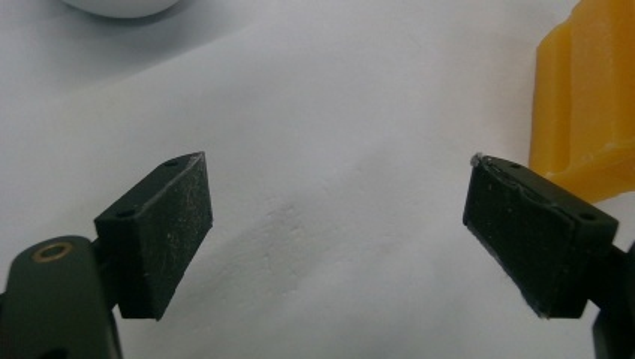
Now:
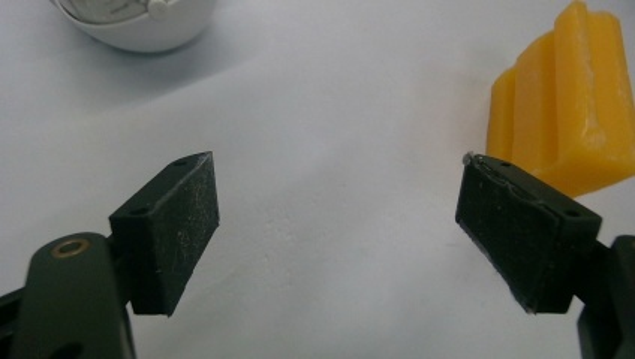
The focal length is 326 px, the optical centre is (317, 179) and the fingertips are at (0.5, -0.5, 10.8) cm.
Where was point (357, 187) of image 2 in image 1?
[375, 171]
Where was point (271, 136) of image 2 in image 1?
[274, 114]
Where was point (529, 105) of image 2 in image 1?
[593, 63]
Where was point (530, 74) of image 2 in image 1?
[594, 24]
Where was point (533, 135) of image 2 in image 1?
[603, 100]
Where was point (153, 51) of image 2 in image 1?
[135, 17]
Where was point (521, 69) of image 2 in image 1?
[579, 21]
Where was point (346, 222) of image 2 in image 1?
[363, 212]
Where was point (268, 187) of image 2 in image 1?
[270, 173]
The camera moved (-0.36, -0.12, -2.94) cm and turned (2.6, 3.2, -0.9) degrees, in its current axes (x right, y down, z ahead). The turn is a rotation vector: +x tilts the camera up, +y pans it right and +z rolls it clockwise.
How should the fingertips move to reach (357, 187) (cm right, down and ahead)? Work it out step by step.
Same point in image 1: (375, 171)
Lens distortion: small
With the camera's turn undone = (375, 171) rotated by (-2.6, -3.2, 0.9) degrees = (356, 187)
Disparity in x = 356 − 357 = -1 px, too small to triangulate
Depth by eye ≈ 18.6 cm
Right of the camera = (x − centre x) × depth / focal length = (357 − 317) × 18.6 / 326 = 2.3 cm
Down from the camera = (y − centre y) × depth / focal length = (187 − 179) × 18.6 / 326 = 0.5 cm
Offset = (right, down, depth) − fingertips = (2.3, 0.5, 18.6) − (0.5, -0.5, 10.8) = (1.8, 1.0, 7.8) cm
Between the fingers? no
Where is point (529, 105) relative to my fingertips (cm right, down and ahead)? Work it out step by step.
Same point in image 1: (593, 63)
Lens distortion: small
With the camera's turn undone = (593, 63) rotated by (-2.6, -3.2, 0.9) degrees = (561, 88)
Disparity in x = 561 − 529 = 32 px
Pixels from centre = 561 − 317 = 244 px
Depth = (focal length × move right − pixels from centre × move ahead) / disparity = (326 × (-0.36) − 244 × (-2.94)) / 32 = (-117.36 − (-717.36)) / 32 = 600 / 32 = 18.8 cm
Right of the camera ≈ 12.3 cm
Down from the camera ≈ -4.4 cm
Offset = (right, down, depth) − fingertips = (12.3, -4.4, 18.8) − (0.5, -0.5, 10.8) = (11.8, -3.9, 8.0) cm
Between the fingers? no
